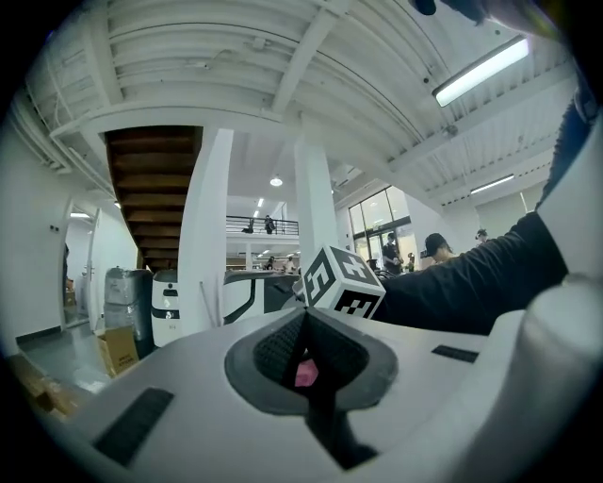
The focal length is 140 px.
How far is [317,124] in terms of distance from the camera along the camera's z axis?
130.6 cm

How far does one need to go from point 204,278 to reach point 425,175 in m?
3.934

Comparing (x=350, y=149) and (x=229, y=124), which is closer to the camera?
(x=229, y=124)

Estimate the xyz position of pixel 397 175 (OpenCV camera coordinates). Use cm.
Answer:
(158.8, -105.0, 208.0)

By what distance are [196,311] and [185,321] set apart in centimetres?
11.2

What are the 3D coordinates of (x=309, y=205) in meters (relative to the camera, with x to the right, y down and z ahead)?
(0.038, -0.240, 1.051)

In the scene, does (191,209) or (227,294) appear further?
(227,294)

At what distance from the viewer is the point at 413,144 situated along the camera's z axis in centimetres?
158.5

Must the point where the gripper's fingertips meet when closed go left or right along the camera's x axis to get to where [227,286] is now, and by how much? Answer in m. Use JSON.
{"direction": "left", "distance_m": 0.691}

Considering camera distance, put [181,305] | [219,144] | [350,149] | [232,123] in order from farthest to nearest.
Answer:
[350,149], [219,144], [232,123], [181,305]

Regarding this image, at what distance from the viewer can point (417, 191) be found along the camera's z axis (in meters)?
2.620

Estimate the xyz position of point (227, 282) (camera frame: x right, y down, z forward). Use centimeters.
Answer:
(-68.8, 40.7, 115.2)

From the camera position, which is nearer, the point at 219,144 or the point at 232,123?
the point at 232,123

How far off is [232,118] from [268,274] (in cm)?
147.8

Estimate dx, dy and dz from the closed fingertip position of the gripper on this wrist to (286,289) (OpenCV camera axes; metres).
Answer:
(-0.167, 0.420, 1.132)

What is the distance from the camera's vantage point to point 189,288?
757 mm

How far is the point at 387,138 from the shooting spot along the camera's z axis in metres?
1.545

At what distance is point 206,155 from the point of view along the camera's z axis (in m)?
0.967

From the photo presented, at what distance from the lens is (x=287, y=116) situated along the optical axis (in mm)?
1181

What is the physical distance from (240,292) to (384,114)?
7.887ft

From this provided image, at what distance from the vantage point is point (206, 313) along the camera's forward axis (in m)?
0.914

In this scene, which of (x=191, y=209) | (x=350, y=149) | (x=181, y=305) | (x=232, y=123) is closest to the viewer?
(x=181, y=305)

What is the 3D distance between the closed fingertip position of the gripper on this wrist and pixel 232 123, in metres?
1.601

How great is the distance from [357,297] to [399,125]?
2.211m

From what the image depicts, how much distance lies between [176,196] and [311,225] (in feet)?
6.213

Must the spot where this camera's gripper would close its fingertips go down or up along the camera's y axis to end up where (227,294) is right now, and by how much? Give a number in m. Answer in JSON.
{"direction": "down", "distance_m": 0.455}

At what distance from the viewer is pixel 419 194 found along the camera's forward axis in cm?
268.9
